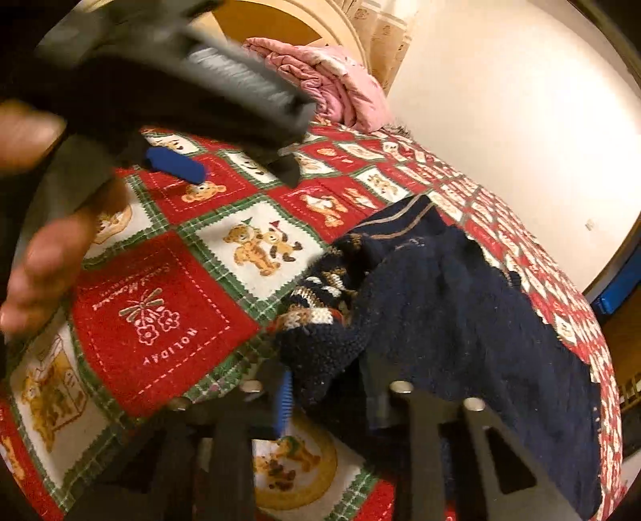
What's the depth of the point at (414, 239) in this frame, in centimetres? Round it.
20 cm

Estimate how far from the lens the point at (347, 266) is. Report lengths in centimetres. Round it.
16 cm

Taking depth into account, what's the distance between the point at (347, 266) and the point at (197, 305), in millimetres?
96 mm

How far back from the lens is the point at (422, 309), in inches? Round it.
6 in

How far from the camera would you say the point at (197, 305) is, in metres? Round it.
0.12 m

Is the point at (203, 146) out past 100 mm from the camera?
Yes

